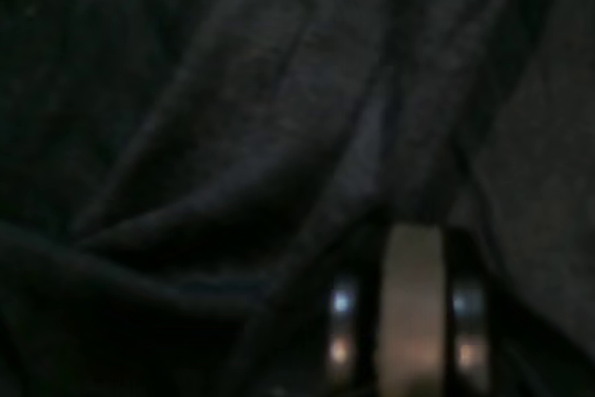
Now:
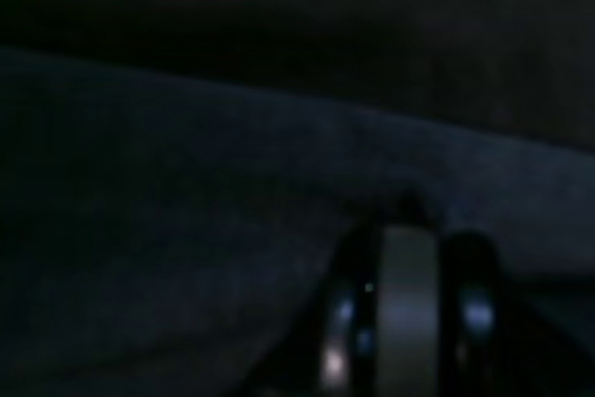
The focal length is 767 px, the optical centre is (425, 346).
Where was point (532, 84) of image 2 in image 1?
out of view
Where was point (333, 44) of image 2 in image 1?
out of view
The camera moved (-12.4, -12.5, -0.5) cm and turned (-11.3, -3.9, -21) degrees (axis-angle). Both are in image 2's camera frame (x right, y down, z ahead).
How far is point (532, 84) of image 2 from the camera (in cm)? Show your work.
Same point in image 1: out of view, so can't triangulate
Depth by eye ≈ 16.2 cm
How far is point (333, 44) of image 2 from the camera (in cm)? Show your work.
Same point in image 1: out of view, so can't triangulate
Depth by eye ≈ 17.1 cm
